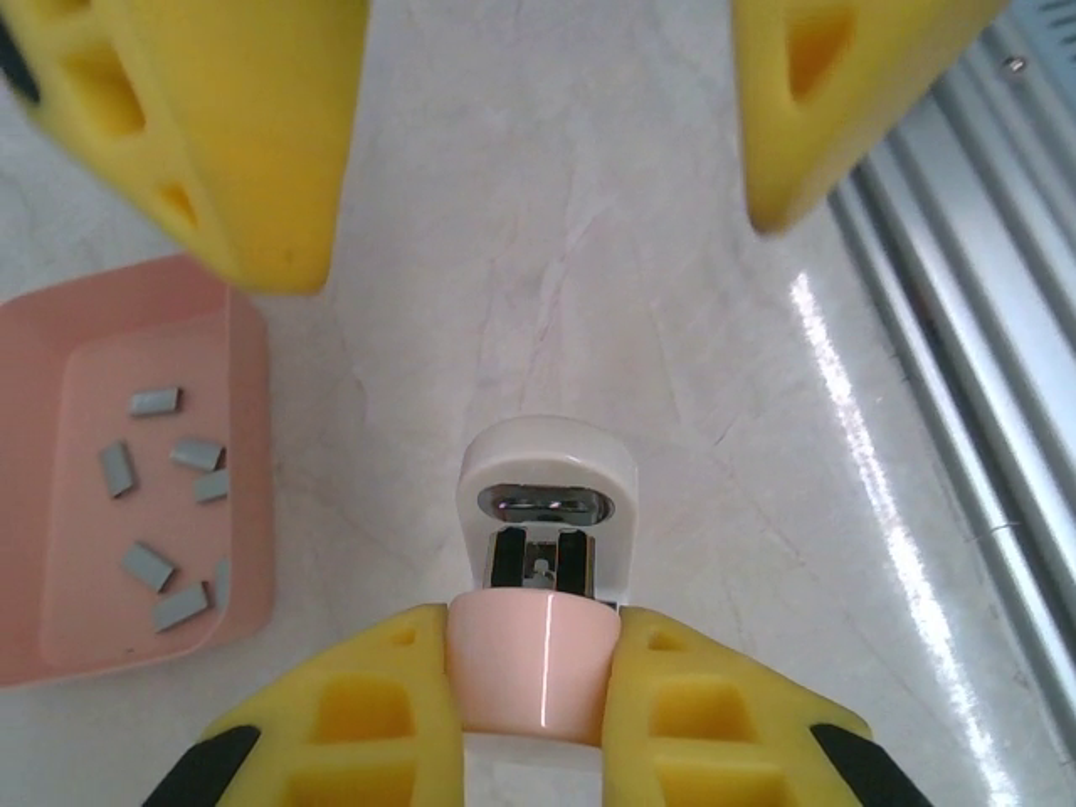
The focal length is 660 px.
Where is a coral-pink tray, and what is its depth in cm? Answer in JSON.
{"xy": [256, 471], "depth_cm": 29.5}
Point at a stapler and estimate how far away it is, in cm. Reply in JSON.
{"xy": [540, 555], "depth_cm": 9.0}
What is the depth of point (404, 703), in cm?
6.9
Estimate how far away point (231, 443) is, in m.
0.274
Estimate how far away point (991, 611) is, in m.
0.244
